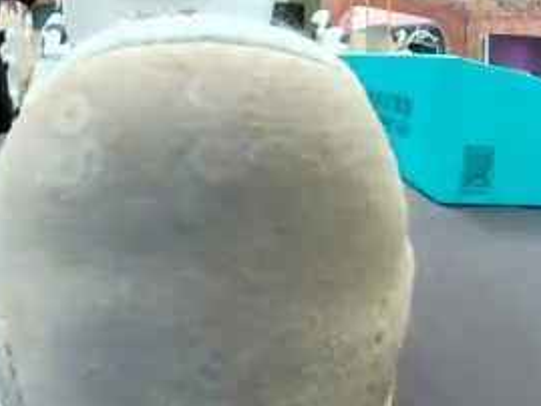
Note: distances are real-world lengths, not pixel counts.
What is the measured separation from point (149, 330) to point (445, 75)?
39.2 centimetres

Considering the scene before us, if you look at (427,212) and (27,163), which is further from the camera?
(427,212)

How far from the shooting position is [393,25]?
228.75 inches

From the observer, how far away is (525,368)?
6.52 inches

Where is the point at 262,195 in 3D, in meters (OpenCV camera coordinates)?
(-0.001, -0.001, 0.053)

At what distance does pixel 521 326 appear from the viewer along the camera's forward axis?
7.85 inches

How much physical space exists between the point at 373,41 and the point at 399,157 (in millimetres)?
5776

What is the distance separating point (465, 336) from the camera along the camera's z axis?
7.51 inches

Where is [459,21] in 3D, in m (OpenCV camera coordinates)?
(2.983, -2.859, 5.680)

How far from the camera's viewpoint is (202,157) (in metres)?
0.051

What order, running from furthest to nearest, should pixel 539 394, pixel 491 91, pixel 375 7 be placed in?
pixel 375 7
pixel 491 91
pixel 539 394

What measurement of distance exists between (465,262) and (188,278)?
26.9cm

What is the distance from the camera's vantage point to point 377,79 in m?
0.515

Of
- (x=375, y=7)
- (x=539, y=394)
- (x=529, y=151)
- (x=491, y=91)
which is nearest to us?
(x=539, y=394)

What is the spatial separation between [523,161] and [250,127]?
1.433ft

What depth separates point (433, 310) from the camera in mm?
214

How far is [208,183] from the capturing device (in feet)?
0.169

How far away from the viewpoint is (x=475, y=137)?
1.223 feet

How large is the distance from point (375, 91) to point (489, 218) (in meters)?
0.229

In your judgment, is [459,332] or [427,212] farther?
[427,212]

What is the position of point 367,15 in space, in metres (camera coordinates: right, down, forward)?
(1.622, -3.034, 6.246)

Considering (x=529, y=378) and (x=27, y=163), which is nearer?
(x=27, y=163)

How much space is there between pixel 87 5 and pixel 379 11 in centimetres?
700.8
